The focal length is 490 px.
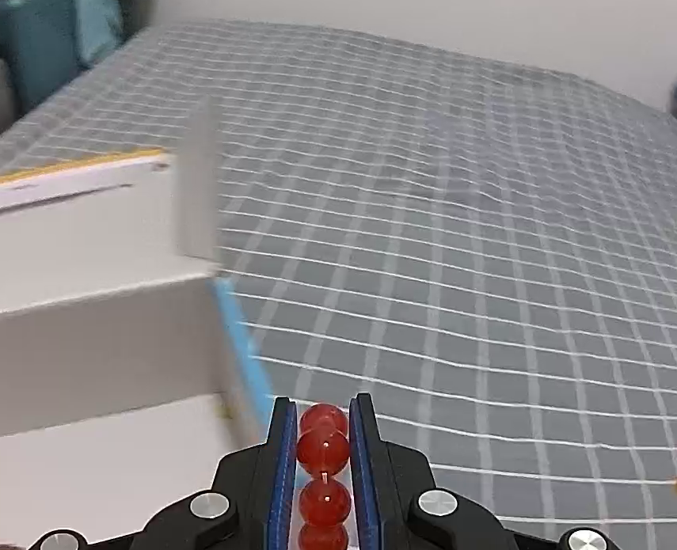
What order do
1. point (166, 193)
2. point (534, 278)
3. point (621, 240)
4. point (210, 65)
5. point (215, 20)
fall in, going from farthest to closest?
point (215, 20), point (210, 65), point (621, 240), point (534, 278), point (166, 193)

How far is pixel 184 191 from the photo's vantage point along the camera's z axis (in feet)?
1.57

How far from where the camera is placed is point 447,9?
1.04m

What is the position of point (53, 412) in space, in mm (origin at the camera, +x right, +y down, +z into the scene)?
(-212, 101, 308)

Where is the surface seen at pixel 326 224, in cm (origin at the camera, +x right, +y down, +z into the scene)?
(-1.4, -6.1, 58.1)

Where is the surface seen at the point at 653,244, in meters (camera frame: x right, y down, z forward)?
(0.501, -0.055, 0.659)

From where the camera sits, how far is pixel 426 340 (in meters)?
0.44

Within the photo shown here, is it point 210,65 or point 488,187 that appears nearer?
point 488,187

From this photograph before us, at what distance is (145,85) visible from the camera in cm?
86.8

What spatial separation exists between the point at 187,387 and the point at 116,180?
251mm

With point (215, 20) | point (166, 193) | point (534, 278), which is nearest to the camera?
point (166, 193)

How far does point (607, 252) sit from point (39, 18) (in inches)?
44.03

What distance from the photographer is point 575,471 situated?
0.34 meters

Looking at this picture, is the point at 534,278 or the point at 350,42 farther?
the point at 350,42

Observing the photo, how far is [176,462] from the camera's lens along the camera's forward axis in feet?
1.04

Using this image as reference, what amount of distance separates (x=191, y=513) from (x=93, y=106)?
0.91 meters

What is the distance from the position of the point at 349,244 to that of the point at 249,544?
49.2 centimetres

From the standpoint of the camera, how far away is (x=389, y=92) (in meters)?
0.93

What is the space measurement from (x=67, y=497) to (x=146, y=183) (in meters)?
0.33

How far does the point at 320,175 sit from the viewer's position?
67.6 cm

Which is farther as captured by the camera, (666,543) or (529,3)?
(529,3)

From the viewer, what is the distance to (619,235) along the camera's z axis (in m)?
0.66

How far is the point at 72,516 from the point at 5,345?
0.12 metres
